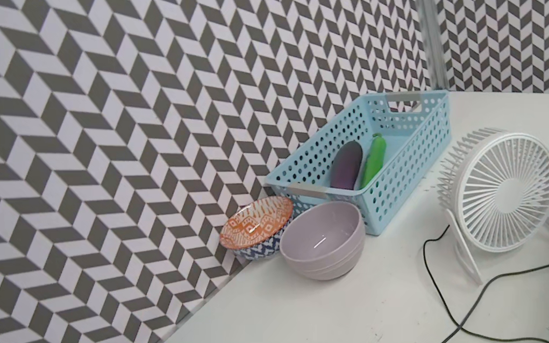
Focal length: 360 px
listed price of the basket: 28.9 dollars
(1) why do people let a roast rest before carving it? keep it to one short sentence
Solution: resting helps the meat hold on to its juices when it's cut.
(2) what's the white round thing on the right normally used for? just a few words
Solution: blowing air to cool people
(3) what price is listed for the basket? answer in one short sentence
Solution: the basket is listed at 28.9 dollars.
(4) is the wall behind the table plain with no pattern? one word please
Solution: no
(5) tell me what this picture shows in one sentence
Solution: a white tabletop holds a blue basket with a purple eggplant and a green vegetable in it, a couple of bowls and a small white fan, against a grey and white geometric patterned wall.
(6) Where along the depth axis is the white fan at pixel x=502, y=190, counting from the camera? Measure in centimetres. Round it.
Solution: 34
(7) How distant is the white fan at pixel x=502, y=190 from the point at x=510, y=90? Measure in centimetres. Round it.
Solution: 51
